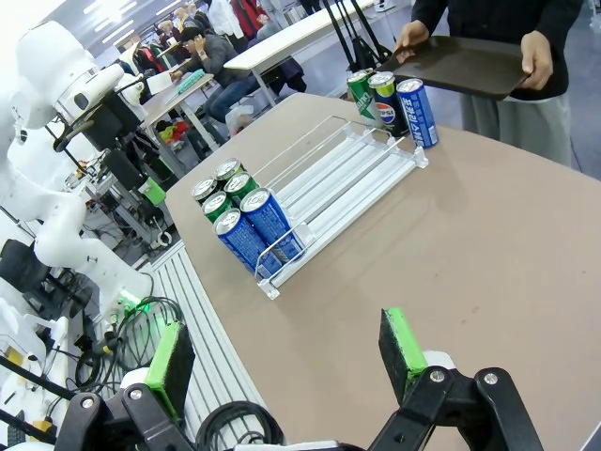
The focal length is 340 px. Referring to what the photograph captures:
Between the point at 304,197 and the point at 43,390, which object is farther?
the point at 43,390

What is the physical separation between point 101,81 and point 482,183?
586 mm

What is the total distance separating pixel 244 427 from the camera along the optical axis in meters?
0.563

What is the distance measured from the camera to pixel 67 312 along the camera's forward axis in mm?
2730

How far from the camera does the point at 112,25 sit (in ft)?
13.340

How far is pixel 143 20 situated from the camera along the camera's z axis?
14.367 feet

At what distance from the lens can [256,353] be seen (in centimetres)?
49.7

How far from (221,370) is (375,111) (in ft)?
2.139

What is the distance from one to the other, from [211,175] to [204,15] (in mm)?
3738

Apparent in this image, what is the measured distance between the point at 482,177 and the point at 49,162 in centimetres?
279.4

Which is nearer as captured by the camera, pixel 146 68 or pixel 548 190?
pixel 548 190

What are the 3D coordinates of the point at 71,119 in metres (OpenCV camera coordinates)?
(-0.312, -0.156, 0.373)

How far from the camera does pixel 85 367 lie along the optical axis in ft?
2.904

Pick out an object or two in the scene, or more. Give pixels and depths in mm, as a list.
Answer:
- dark tray (465, 61): 652 mm

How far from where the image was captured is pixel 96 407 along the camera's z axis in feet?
0.264

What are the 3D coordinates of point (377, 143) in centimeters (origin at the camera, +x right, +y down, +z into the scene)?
(16.0, -19.2, 69.2)

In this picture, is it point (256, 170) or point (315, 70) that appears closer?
point (256, 170)

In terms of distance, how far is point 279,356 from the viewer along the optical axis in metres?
0.475
